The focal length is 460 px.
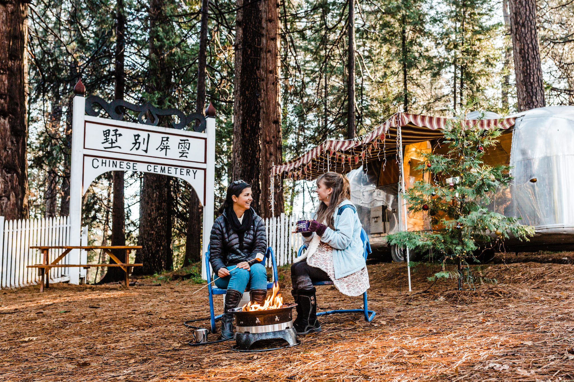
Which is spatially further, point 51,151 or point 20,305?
point 51,151

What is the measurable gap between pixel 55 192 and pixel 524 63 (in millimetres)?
15731

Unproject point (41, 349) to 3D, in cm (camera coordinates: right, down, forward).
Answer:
(-217, 141, 406)

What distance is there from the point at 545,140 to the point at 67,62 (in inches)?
585

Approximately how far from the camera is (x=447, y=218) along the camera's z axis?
673cm

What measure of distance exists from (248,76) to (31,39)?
249 inches

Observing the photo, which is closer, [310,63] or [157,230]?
[157,230]

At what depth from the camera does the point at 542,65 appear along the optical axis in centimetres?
1734

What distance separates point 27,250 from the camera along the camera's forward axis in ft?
29.6

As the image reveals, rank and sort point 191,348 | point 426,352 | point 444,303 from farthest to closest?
point 444,303 → point 191,348 → point 426,352

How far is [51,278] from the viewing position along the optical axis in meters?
9.25

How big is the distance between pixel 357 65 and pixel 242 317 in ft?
53.0

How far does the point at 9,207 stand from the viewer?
920 cm

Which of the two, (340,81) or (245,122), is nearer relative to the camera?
(245,122)

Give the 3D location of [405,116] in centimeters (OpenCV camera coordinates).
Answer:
(178, -112, 688)

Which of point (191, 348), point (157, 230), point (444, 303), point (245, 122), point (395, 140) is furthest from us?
point (157, 230)

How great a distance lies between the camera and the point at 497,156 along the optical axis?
24.1 ft

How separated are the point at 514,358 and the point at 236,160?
7494 millimetres

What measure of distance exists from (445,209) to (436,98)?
45.8 feet

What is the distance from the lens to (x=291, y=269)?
4293mm

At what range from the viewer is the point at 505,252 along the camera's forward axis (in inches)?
311

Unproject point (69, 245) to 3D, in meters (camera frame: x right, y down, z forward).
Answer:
(-4.17, 1.04, 8.80)

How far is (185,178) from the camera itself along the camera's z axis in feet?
30.5
